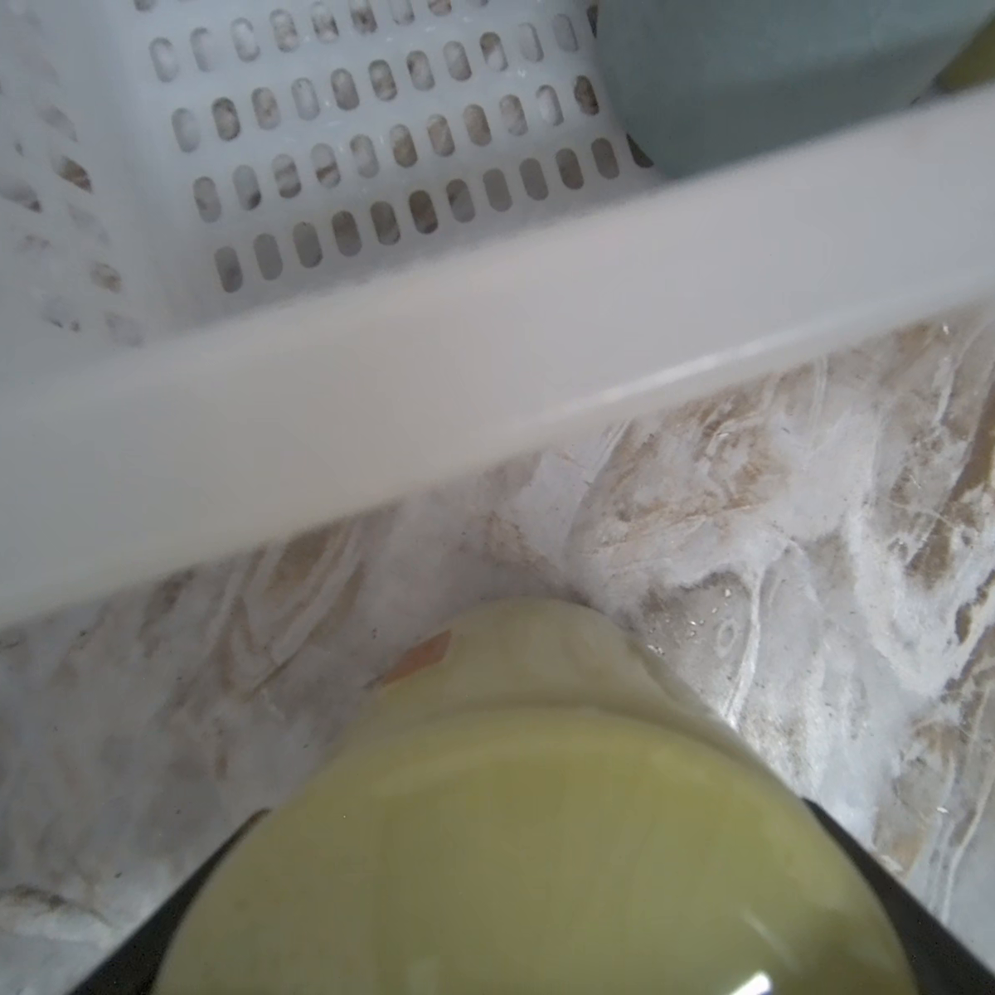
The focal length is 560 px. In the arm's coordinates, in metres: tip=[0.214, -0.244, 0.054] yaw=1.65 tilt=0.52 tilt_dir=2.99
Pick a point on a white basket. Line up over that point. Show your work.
White basket: pixel (117, 160)
Spot straight below the gripper: (516, 741)
Error right in the image ≈ -0.087 m
Error up in the image ≈ 0.123 m
Image right, in the arm's axes = (cos(yaw), sin(yaw)) = (cos(1.65), sin(1.65)) = (-0.079, 0.997)
Image up, in the arm's axes = (-sin(yaw), cos(yaw)) = (-0.997, -0.079)
Move = error right × image right + error up × image up = -0.087 × (-0.079, 0.997) + 0.123 × (-0.997, -0.079) = (-0.116, -0.096) m
New position = tip + move = (0.214, -0.244) + (-0.116, -0.096) = (0.098, -0.340) m
Distance to move = √((-0.116)² + (-0.096)²) = 0.151 m
Lined up already (within 0.02 m)? 0.151 ≥ 0.02, so no
